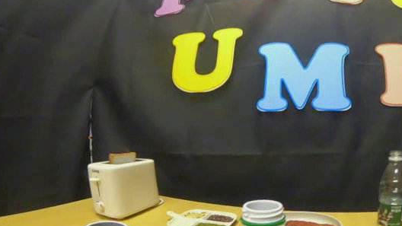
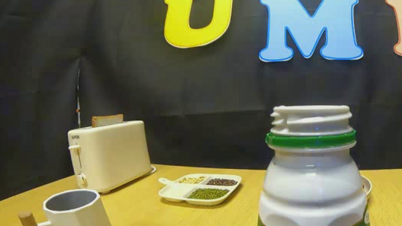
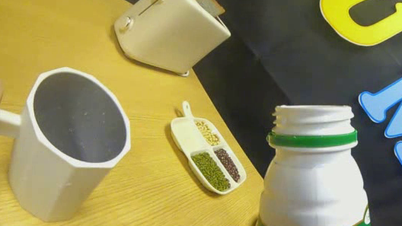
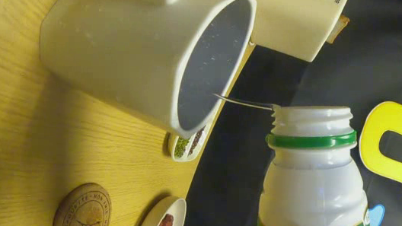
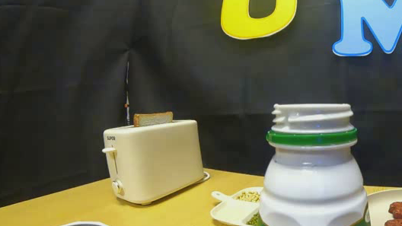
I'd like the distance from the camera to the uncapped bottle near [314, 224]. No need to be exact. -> 8cm
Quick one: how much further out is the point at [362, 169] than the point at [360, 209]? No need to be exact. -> 52cm
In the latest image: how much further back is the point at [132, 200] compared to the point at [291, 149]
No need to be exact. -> 44cm
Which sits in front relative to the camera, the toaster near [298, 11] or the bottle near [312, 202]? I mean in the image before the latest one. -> the bottle
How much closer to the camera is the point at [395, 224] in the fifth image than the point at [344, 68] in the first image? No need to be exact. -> 61cm
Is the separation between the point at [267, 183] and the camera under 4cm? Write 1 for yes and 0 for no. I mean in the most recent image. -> 0
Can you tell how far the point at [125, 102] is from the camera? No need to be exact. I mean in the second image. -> 117cm
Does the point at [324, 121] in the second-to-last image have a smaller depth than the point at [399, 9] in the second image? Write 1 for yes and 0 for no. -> 1
